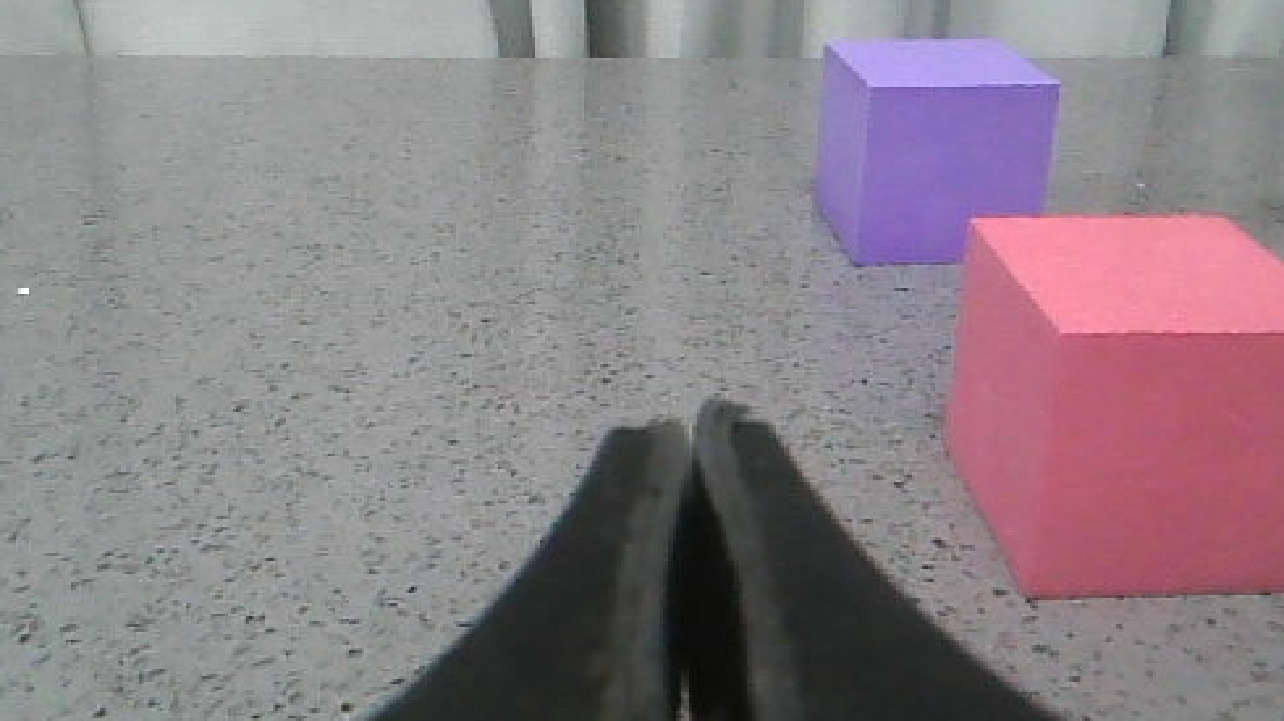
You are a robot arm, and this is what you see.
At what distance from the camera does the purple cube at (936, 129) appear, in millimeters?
397
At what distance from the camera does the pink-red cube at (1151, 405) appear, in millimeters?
243
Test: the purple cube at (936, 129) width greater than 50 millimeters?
Yes
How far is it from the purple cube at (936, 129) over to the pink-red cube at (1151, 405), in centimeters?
16.7
